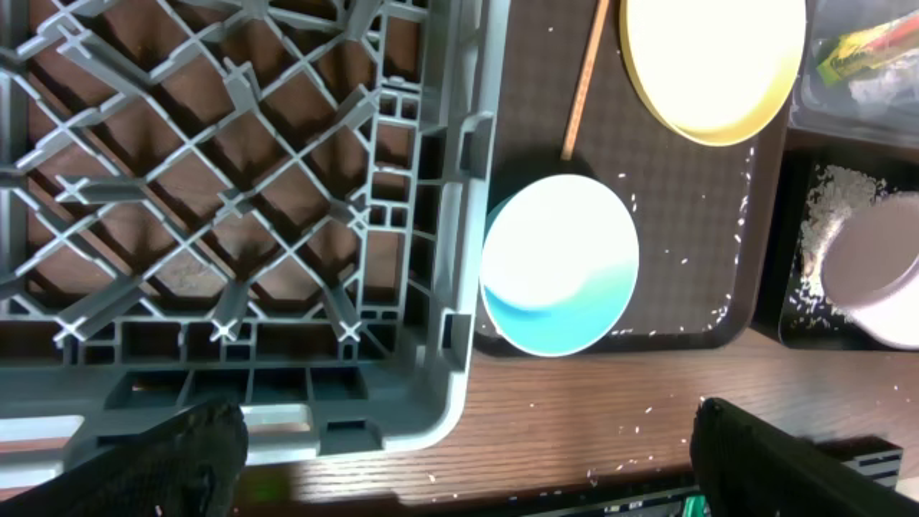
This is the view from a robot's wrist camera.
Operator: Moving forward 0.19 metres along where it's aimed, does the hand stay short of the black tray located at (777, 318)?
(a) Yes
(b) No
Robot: a
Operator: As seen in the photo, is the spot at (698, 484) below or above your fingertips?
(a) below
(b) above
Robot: a
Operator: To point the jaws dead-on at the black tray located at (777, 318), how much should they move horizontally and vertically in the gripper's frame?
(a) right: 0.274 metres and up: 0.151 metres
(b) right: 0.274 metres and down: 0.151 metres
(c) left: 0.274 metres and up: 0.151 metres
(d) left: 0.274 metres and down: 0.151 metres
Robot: b
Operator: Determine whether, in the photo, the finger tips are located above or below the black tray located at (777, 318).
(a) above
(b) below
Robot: b
